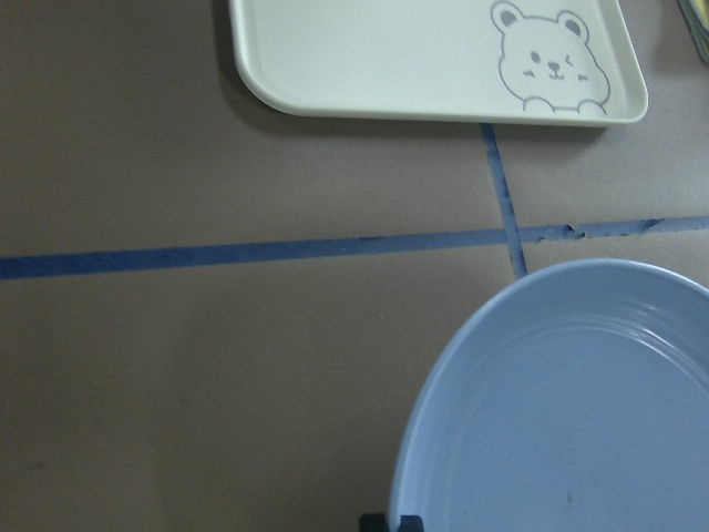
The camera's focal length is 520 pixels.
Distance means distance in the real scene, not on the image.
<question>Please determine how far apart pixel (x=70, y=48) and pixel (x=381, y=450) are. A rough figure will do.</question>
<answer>~0.25 meters</answer>
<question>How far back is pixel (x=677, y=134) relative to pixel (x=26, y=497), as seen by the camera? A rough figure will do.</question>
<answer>Approximately 0.21 meters.</answer>
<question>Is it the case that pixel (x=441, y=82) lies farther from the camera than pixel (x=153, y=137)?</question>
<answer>Yes.</answer>
